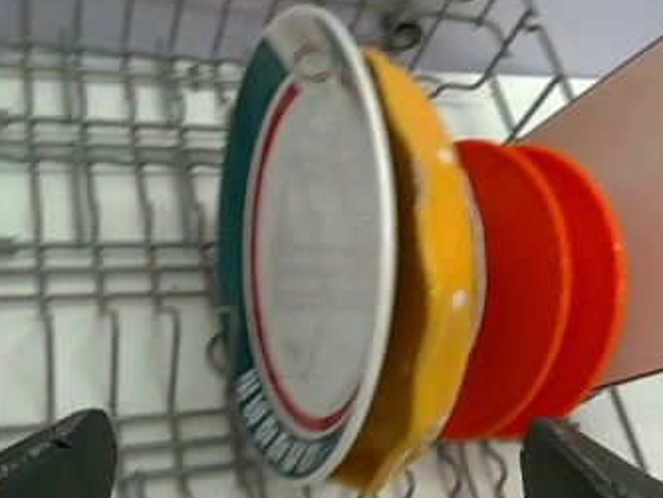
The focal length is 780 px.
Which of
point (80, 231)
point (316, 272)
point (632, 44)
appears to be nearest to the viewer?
point (316, 272)

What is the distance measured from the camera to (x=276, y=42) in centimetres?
35.1

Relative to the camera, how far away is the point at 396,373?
0.275 meters

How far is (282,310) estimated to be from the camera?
378mm

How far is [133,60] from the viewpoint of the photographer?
50.8cm

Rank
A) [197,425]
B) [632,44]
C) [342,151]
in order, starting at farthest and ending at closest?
[632,44]
[197,425]
[342,151]

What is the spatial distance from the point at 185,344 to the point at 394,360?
16.9cm

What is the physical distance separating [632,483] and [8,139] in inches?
16.41

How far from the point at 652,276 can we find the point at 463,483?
0.147 m

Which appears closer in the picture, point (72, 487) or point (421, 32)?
point (72, 487)

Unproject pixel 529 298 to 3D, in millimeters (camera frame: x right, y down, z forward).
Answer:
(88, 22, 345)

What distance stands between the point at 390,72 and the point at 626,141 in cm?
16.6

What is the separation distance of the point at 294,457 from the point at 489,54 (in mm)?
376

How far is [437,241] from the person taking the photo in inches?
10.26

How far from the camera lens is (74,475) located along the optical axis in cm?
12.5

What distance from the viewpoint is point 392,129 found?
27.7 cm

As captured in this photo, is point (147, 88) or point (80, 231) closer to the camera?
point (80, 231)

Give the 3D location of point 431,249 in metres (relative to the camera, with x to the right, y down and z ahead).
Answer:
(0.033, 0.000, 0.259)

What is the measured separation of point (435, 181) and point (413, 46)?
0.326 m

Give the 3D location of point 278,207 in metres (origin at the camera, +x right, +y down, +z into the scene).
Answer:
(-0.025, -0.020, 0.385)

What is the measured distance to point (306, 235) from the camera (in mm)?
356

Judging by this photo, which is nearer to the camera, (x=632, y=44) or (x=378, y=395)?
(x=378, y=395)

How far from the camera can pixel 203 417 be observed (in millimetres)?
390
